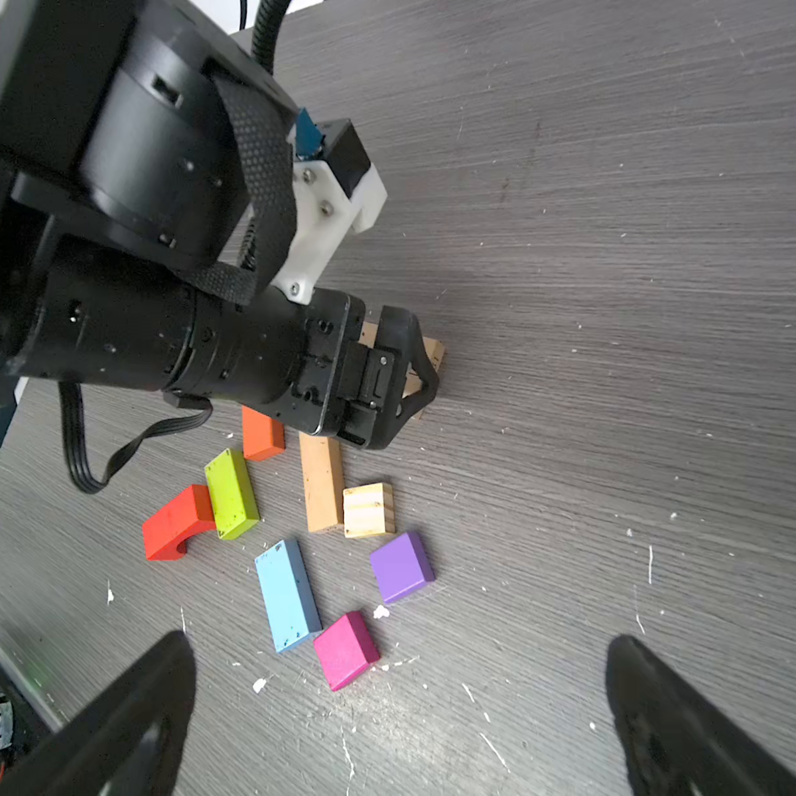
If I push the red block located at 172,525 from its left side, will it move away from the centre or toward the centre of the photo?
toward the centre
After trading the spots of the red block located at 172,525 and the magenta cube located at 346,651, which way would the red block located at 172,525 have moved in the picture, left or right?
right
